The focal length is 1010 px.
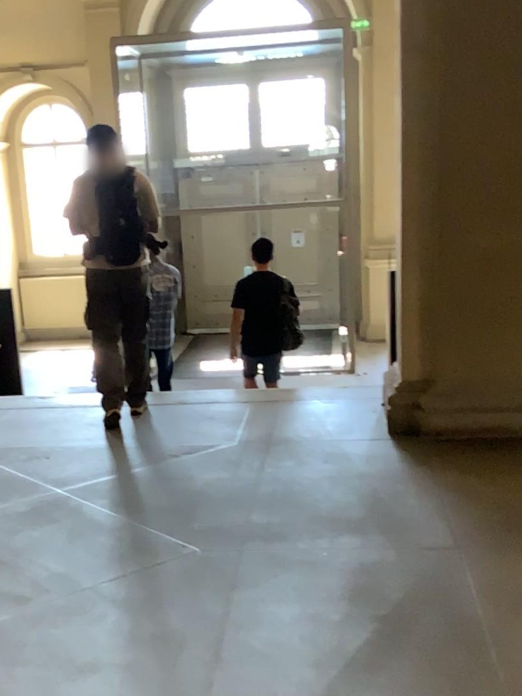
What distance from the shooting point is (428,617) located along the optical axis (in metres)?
3.32

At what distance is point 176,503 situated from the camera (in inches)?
180

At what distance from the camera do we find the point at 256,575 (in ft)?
12.2

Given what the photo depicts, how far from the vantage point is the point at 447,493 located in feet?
15.1

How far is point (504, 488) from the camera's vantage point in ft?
15.3

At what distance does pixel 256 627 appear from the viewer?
130 inches

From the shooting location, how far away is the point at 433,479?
481 centimetres

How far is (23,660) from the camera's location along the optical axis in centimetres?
311
